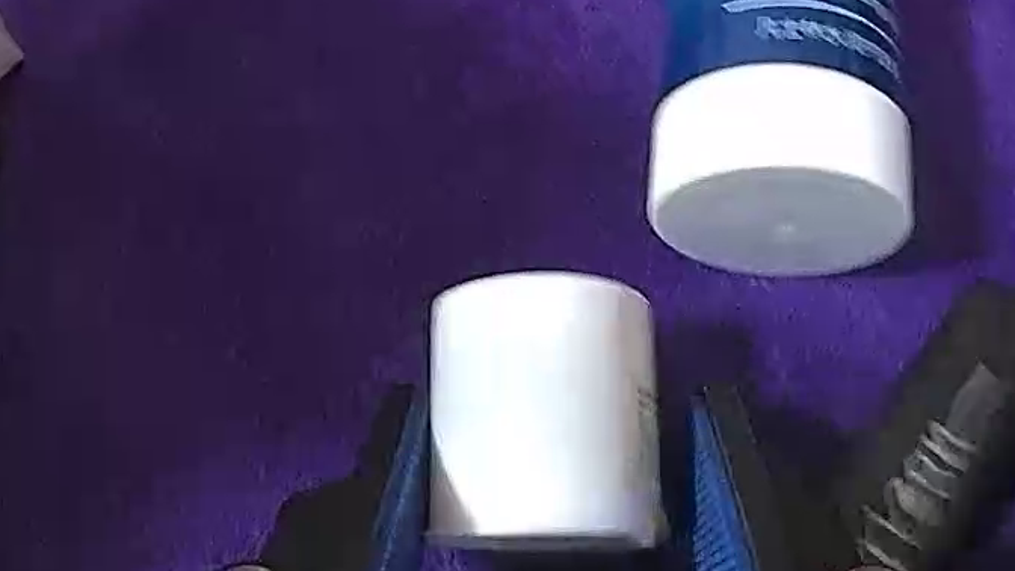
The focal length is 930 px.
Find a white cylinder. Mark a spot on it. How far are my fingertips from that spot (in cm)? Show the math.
Where the fingertips would meet: pixel (568, 431), depth ~ 12.9 cm
White cylinder: pixel (544, 372), depth ~ 10.6 cm
Ahead = object depth - fingertip depth = 10.6 - 12.9 = -2.3 cm
Right of the fingertips ~ -0.3 cm
Down from the fingertips ~ -1.4 cm
Distance = sqrt(ahead**2 + right**2 + down**2) = sqrt((-2.3)**2 + (-0.3)**2 + (-1.4)**2) = 2.7 cm
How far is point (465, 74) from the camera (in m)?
0.156
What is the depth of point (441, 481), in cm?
10.5
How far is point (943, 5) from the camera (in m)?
0.157
